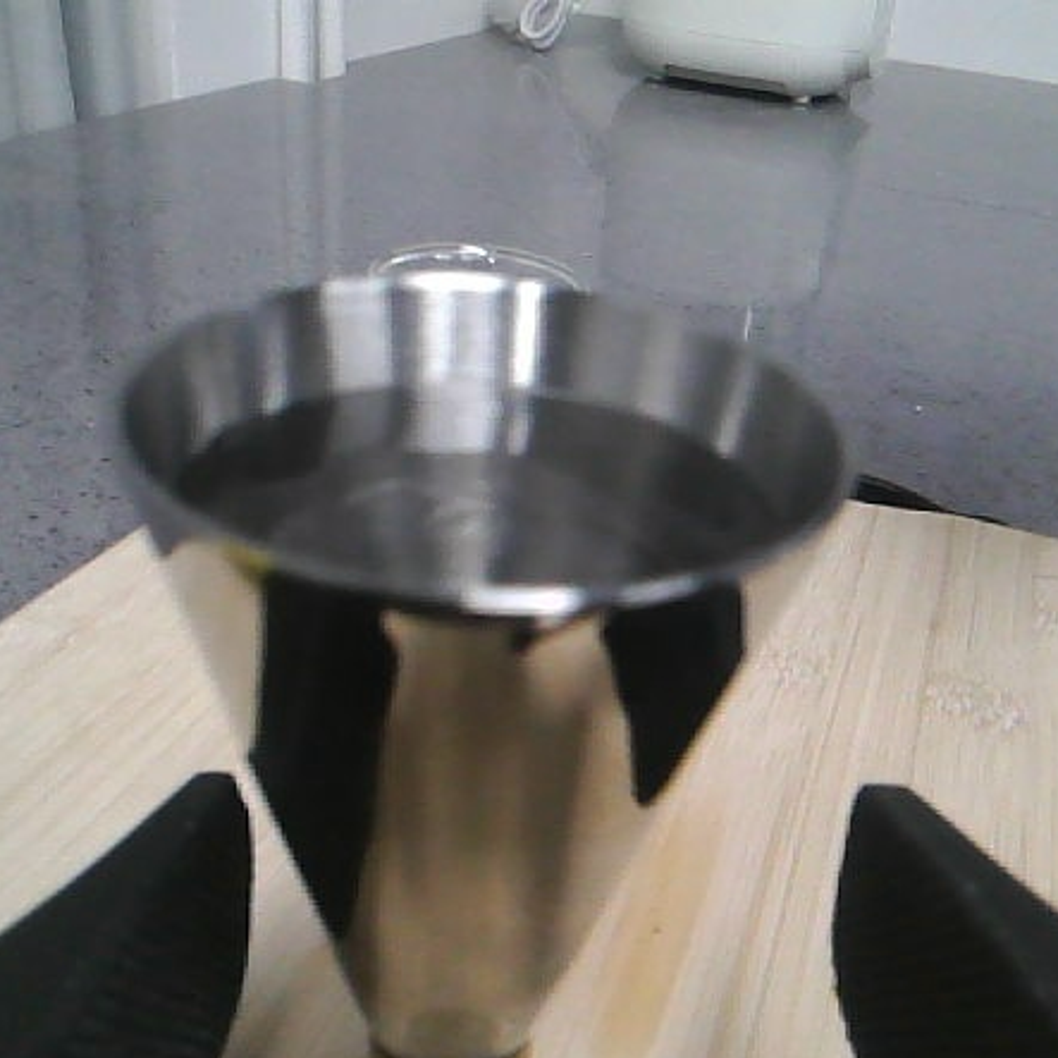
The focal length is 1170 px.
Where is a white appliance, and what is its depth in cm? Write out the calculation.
Position in the image: (801, 48)
Opposite edges: (631, 48), (884, 48)
Span in the image = 884 - 631 = 253 px
Real span ≈ 19.9 cm
Distance from the camera = focal length · real span / span in the image = 1170 · 19.9 / 253 = 92.0 cm
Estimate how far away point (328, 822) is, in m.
0.07
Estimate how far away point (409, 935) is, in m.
0.08
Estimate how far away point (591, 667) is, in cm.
6.3
